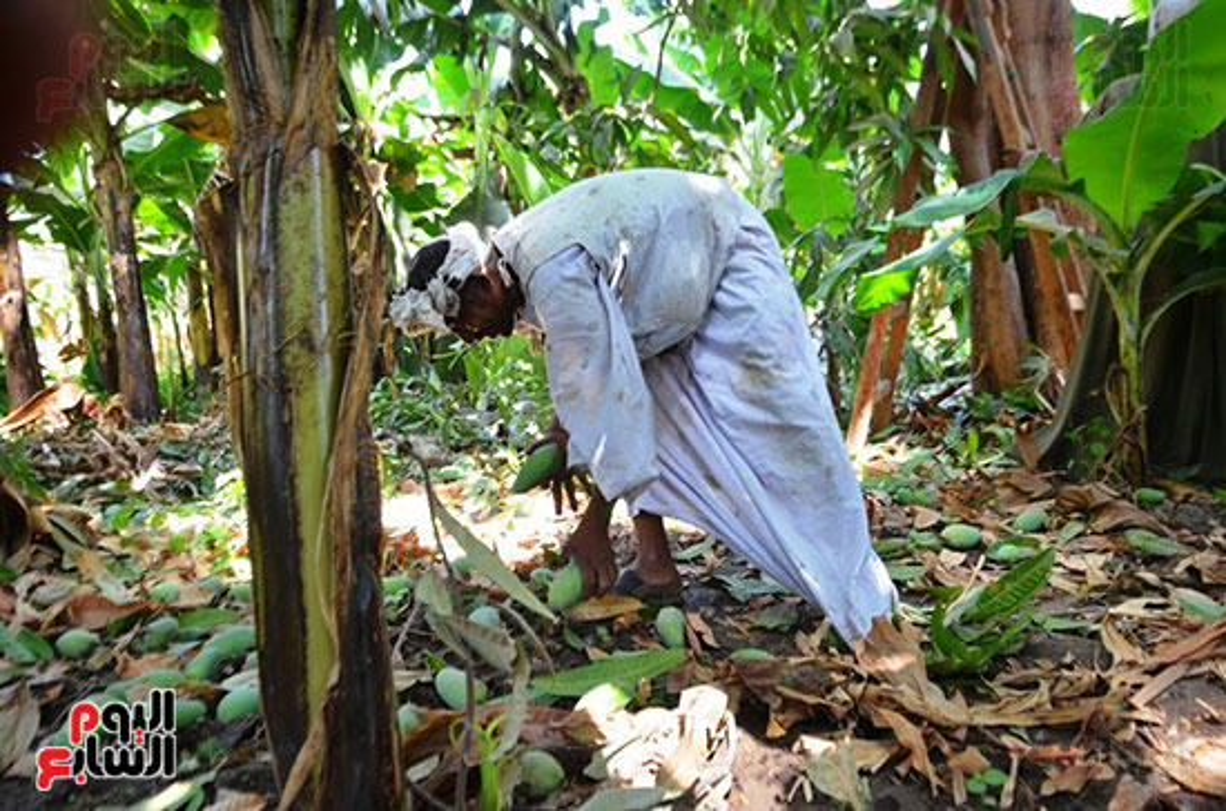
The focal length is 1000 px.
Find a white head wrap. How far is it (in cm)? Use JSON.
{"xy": [440, 284], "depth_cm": 210.7}
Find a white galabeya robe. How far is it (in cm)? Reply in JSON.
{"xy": [698, 375], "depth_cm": 226.8}
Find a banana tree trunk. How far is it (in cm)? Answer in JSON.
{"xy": [125, 281], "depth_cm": 451.0}
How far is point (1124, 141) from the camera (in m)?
2.475
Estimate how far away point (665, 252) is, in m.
2.177
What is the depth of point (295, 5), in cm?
130.2
